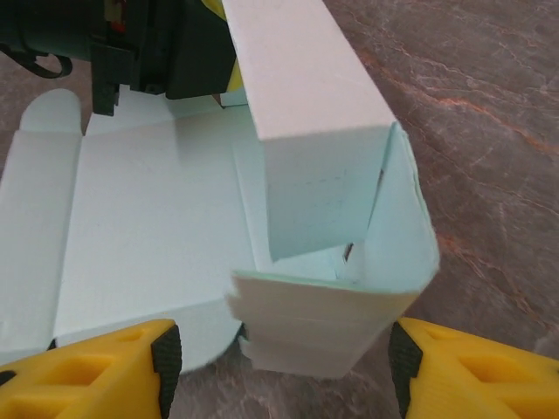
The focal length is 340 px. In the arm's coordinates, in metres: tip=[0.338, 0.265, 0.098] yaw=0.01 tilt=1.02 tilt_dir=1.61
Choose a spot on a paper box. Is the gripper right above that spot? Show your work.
Paper box: pixel (288, 195)
Where the gripper would land: (288, 349)
Error right in the picture ≈ 0.002 m
Error up in the picture ≈ 0.036 m
Picture right, in the arm's axes = (cos(yaw), sin(yaw)) = (cos(0.01), sin(0.01)) = (1.000, 0.010)
Picture up, in the arm's axes = (-sin(yaw), cos(yaw)) = (-0.010, 1.000)
Move = error right * picture right + error up * picture up = 0.002 * (1.000, 0.010) + 0.036 * (-0.010, 1.000) = (0.002, 0.036) m
Goal = tip + move = (0.338, 0.265) + (0.002, 0.036) = (0.340, 0.301) m
Length of the move = sqrt(0.002^2 + 0.036^2) = 0.036 m
Lined up (within 0.02 m)? 0.036 >= 0.02, so no
